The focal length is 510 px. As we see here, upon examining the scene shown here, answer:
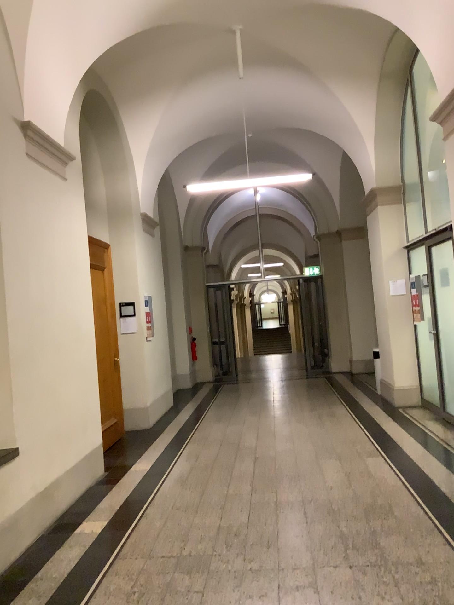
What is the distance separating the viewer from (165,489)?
4266mm

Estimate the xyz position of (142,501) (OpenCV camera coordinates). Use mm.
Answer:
(-673, 1642, 4051)

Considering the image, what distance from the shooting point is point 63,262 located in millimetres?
4363

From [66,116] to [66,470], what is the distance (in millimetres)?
3043

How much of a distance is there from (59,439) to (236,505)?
1477 mm

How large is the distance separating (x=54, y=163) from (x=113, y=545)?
305 cm

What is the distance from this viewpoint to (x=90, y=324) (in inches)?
193

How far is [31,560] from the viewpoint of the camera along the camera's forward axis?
10.5 ft

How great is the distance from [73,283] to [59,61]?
6.23ft

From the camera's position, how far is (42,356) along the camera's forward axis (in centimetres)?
381

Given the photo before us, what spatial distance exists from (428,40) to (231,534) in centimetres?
407

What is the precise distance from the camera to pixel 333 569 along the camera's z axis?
2783mm

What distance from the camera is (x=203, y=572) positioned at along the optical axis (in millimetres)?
2871

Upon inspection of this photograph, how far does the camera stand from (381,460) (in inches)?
181

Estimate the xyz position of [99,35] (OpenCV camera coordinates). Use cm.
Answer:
(-119, -244, 475)

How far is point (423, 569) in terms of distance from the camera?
2.72 m

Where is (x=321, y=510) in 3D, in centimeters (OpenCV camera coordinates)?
(68, 153, 360)
